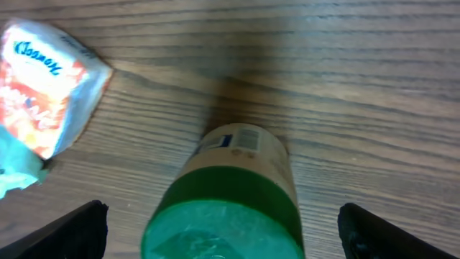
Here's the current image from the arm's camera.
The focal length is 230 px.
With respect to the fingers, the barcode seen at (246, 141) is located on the right.
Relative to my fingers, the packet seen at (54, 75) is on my left.
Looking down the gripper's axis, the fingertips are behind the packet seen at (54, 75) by 5.9 centimetres.
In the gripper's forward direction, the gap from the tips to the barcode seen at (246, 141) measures 4.2 centimetres.
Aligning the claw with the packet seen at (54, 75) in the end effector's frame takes 9.8 centimetres to the left and 4.4 centimetres up.
